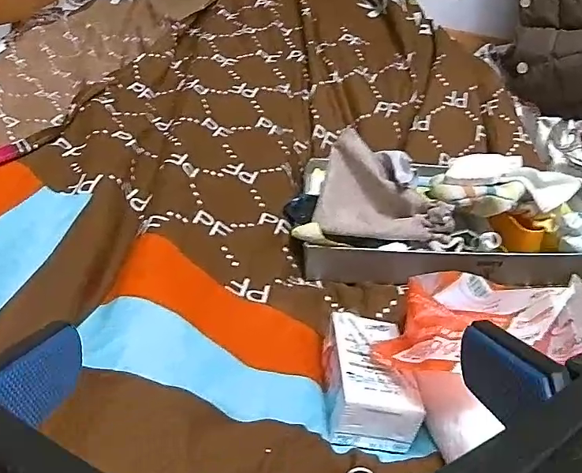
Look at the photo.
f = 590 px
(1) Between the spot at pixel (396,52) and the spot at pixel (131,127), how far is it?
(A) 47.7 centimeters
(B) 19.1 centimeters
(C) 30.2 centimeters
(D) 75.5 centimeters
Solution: (A)
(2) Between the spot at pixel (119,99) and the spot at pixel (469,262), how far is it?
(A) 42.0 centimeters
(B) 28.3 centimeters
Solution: (A)
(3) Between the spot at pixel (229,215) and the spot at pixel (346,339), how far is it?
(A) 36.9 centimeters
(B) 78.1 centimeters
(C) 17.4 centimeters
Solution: (C)
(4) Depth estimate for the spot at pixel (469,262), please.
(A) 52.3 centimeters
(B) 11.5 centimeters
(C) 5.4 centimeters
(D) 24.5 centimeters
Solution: (A)
